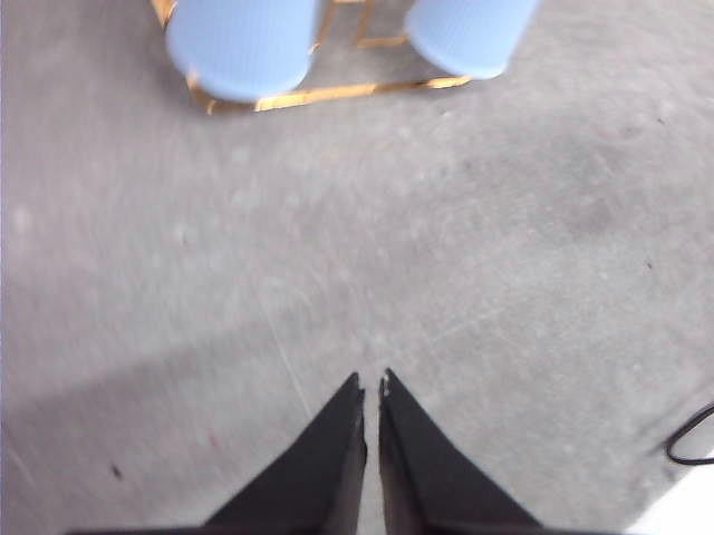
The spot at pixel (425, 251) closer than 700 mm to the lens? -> yes
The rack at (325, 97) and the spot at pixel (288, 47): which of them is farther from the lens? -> the rack at (325, 97)
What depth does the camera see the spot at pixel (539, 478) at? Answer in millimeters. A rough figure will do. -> approx. 299 mm
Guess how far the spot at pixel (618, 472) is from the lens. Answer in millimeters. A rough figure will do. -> approx. 318 mm
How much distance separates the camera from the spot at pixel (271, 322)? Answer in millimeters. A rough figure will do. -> approx. 288 mm
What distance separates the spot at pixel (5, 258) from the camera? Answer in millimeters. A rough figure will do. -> approx. 257 mm
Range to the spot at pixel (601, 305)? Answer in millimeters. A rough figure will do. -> approx. 376 mm
